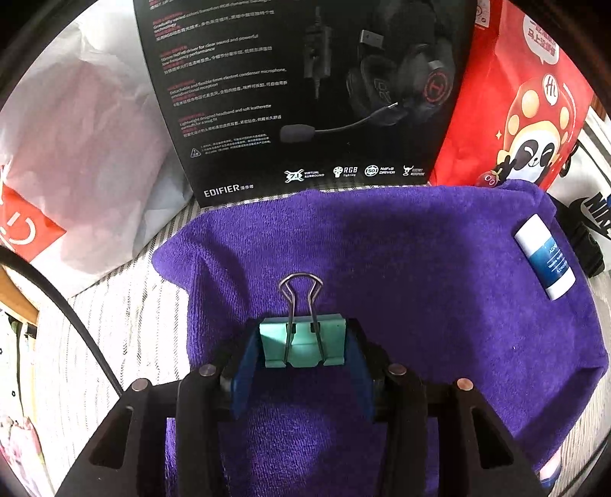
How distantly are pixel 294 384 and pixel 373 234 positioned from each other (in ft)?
0.330

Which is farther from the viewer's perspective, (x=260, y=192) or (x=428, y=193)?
(x=260, y=192)

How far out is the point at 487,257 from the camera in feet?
0.475

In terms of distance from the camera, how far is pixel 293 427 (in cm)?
9.7

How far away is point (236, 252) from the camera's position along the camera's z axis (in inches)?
5.06

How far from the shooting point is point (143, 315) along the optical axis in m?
0.137

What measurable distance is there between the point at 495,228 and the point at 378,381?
186mm

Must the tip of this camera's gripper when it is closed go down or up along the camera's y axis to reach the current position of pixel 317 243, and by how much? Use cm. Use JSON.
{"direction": "up", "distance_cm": 4.8}

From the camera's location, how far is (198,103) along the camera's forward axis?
105mm

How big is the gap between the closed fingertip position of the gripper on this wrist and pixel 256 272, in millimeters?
40

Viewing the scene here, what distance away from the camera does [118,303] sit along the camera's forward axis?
0.141 meters

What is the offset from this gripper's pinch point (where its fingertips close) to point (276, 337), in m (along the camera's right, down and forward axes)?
(-0.012, -0.001, -0.024)

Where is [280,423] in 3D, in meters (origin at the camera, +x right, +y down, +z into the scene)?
(-0.011, 0.079, 0.098)

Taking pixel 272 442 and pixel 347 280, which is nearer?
pixel 272 442

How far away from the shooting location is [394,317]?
0.418 ft

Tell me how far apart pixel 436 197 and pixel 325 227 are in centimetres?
8.2

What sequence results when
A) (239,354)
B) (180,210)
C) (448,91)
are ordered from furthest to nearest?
(180,210) → (448,91) → (239,354)

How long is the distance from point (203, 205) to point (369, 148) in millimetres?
138

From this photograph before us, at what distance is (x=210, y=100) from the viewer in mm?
105

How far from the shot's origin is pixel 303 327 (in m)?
0.105

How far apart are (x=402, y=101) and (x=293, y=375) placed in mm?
183

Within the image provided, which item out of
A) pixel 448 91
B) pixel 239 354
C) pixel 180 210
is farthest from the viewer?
pixel 180 210

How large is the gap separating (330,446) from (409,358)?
0.212 feet

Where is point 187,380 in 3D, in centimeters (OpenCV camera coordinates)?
(-3.8, 3.8, 6.4)

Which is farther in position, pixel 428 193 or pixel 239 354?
pixel 428 193

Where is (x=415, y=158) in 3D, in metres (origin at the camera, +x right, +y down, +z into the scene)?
(0.095, -0.089, 0.165)

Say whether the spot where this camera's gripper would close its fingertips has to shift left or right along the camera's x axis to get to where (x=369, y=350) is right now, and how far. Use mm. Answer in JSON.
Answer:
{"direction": "right", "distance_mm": 26}
